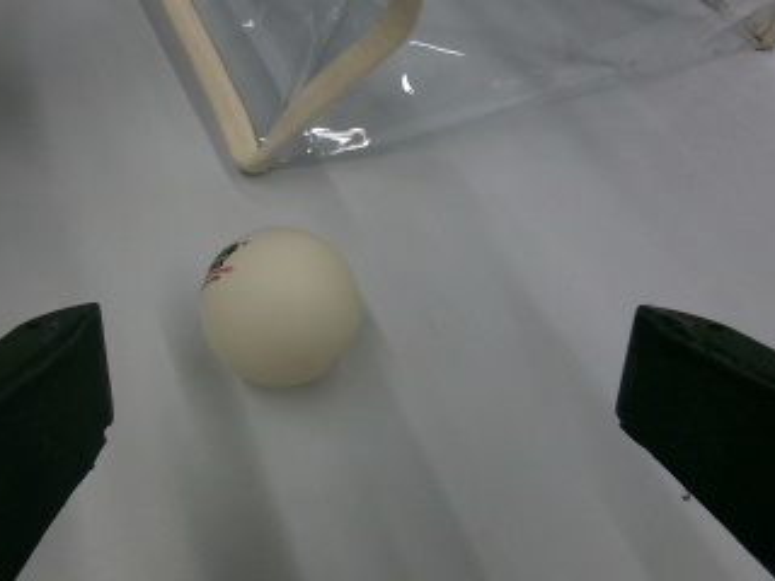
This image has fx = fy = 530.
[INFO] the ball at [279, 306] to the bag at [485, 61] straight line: 6 in
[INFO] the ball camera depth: 5 in
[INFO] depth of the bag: 8 in
